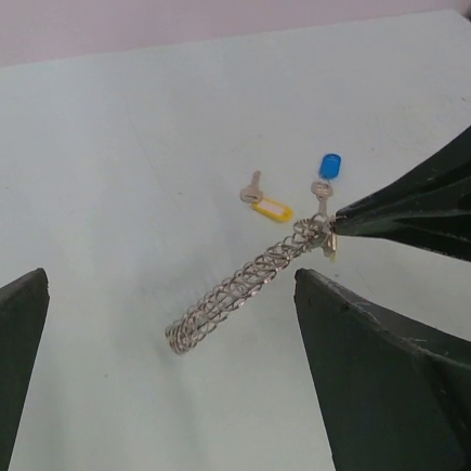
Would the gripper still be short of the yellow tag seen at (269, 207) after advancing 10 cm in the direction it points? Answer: Yep
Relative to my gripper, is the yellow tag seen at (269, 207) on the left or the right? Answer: Right
